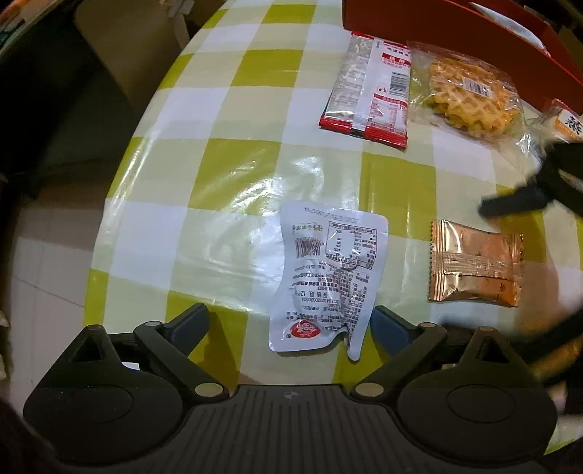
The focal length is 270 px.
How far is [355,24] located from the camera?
19.6 cm

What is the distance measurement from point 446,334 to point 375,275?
0.213 feet

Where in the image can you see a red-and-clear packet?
(368, 88)

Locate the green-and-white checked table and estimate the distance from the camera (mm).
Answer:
(225, 168), 174 mm

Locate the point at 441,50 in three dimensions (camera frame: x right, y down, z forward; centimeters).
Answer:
(14.5, -18.9, 17.9)

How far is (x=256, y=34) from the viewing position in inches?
8.35

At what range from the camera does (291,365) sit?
0.145 metres

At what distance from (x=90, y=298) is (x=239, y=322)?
120mm

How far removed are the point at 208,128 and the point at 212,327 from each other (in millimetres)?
141

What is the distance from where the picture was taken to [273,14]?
0.222 metres

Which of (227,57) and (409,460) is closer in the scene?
(409,460)

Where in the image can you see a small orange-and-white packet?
(566, 122)

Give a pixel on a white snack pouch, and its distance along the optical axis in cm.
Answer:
[324, 276], 15.0 cm

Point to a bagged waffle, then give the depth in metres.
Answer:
(469, 96), 0.152 metres

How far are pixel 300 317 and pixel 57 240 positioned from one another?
2.142 ft

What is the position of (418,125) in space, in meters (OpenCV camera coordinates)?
(0.097, -0.092, 0.174)

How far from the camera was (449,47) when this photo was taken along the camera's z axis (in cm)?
17.4

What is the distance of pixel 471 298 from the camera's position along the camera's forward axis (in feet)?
0.474

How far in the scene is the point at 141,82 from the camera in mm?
206

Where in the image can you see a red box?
(473,33)

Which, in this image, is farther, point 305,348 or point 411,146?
point 411,146

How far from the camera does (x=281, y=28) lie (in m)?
0.212

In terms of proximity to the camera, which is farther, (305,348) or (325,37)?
(325,37)
